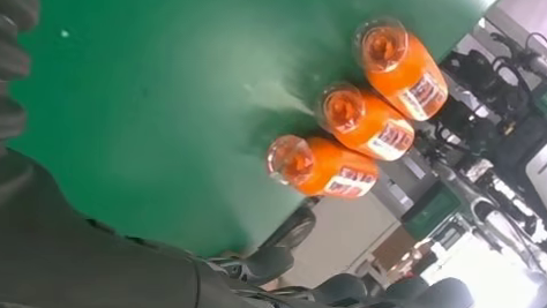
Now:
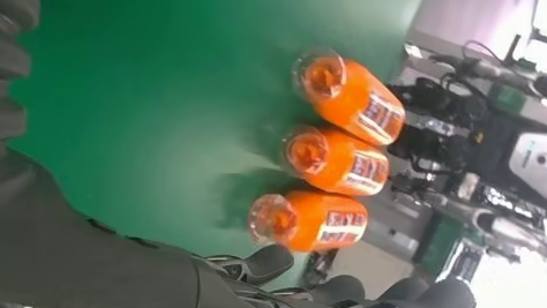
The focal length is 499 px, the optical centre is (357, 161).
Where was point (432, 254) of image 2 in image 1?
[422, 218]
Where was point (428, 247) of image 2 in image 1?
[421, 211]
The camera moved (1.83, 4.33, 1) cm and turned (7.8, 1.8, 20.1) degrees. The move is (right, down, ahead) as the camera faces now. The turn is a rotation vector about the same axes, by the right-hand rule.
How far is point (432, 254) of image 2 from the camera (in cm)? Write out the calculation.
Match in image 1: (422, 218)
Lens distortion: small
With the camera's turn undone = (422, 218) rotated by (-7.8, -1.8, -20.1) degrees = (435, 263)
Disparity in y = 263 - 254 = 9 px, too small to triangulate
Depth ≈ 271.5 cm
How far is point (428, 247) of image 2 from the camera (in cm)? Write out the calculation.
Match in image 1: (421, 211)
Lens distortion: small
With the camera's turn undone = (421, 211) rotated by (-7.8, -1.8, -20.1) degrees = (432, 256)
Disparity in y = 256 - 247 = 9 px, too small to triangulate
Depth ≈ 270.4 cm
